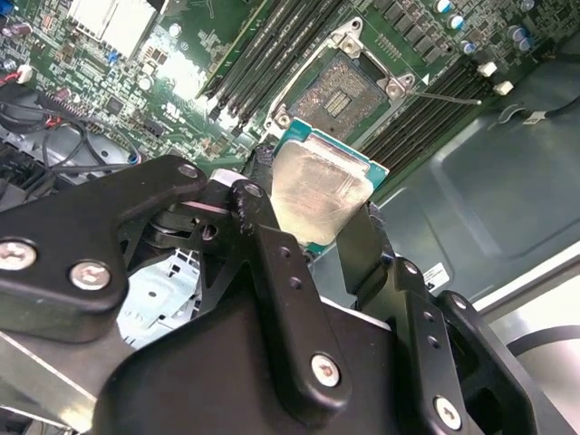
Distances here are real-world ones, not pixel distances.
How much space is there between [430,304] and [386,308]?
0.039 ft

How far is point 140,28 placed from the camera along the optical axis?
0.785 feet

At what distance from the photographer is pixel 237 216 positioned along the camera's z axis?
10.1 cm

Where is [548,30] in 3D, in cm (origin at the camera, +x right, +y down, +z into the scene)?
(17.8, -12.7, 24.3)

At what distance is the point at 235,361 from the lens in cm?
6.4

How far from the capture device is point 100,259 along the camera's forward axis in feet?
0.210

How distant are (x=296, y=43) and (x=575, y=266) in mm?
210

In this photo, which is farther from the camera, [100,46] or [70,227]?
[100,46]

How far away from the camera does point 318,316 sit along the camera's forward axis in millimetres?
73

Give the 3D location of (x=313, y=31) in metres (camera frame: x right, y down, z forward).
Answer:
(0.017, -0.126, 0.245)

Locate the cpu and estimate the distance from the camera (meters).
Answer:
[322, 187], 0.144 meters

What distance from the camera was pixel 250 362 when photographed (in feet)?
0.212

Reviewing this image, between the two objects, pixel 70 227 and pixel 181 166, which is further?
pixel 181 166

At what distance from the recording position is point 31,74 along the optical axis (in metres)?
0.265

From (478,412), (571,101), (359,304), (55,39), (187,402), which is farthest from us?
(55,39)

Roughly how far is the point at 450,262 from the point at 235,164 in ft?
0.602

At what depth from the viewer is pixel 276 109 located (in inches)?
10.80

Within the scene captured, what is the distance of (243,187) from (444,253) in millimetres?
170
